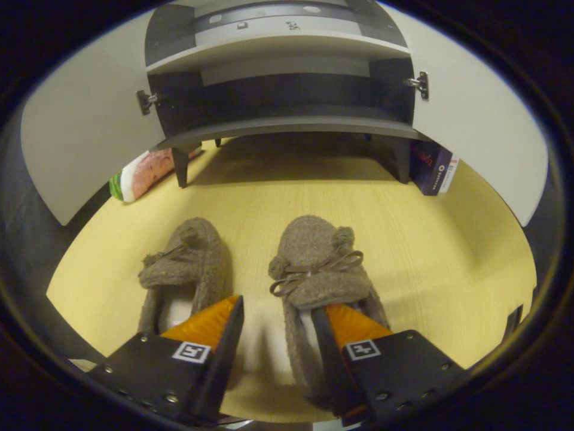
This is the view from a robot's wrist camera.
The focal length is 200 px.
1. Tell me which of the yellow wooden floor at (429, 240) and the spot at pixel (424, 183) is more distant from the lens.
The spot at pixel (424, 183).
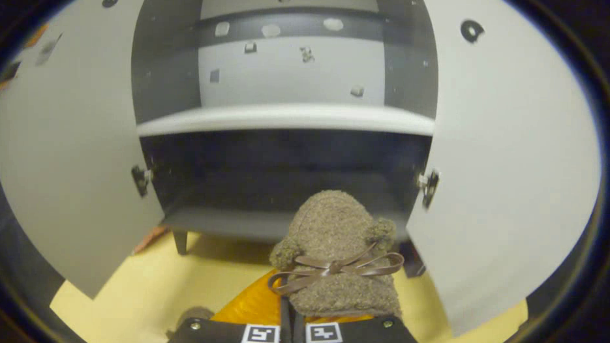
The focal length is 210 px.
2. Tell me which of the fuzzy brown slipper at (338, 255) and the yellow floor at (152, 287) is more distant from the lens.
The yellow floor.
